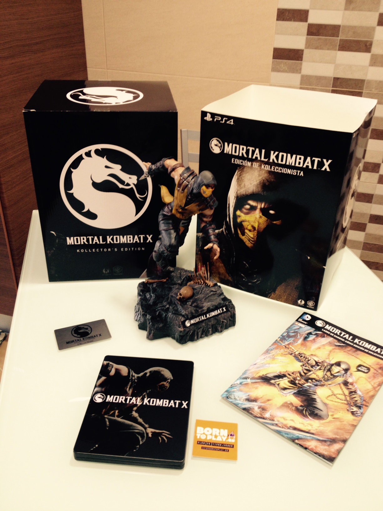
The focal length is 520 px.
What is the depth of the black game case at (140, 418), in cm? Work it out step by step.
Opposite edges: (84, 414), (188, 423)
True size ≈ 14.2 cm
Size in the image = √((188 - 84)² + (423 - 414)²) = 104 px
Distance = focal length × true size / size in the image = 520 × 14.2 / 104 = 71.0 cm
